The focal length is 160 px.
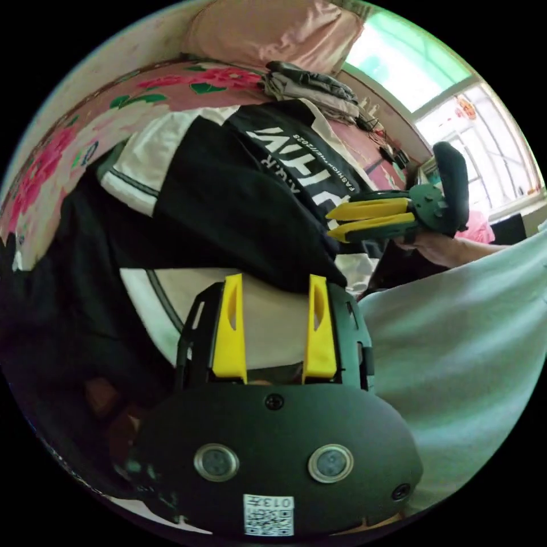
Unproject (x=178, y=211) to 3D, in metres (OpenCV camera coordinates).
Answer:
(-0.116, -0.079, 0.161)

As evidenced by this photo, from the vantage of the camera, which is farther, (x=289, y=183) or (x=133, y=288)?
(x=289, y=183)

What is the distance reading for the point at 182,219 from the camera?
0.534ft

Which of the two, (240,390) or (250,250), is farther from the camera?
(250,250)

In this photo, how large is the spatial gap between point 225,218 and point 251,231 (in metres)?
0.035

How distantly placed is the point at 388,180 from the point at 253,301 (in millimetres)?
740

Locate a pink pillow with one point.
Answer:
(273, 34)

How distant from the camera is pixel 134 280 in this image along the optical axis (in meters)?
0.142

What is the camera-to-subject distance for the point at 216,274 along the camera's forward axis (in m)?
0.191

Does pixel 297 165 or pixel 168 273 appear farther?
pixel 297 165

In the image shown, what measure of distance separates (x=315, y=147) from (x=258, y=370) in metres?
0.479

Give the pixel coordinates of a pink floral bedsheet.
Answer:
[52, 166]

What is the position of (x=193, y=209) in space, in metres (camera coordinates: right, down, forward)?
(-0.098, -0.082, 0.167)

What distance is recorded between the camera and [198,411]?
0.133 ft

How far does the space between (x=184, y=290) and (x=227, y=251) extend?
6.9 centimetres

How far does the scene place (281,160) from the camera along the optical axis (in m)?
0.276

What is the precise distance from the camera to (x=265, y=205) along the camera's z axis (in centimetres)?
18.6

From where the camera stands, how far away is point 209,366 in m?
0.062

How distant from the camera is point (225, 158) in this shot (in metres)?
0.184

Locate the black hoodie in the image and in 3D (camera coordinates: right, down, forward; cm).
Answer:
(227, 188), at (-5.9, -11.1, 17.7)

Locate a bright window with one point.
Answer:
(456,85)
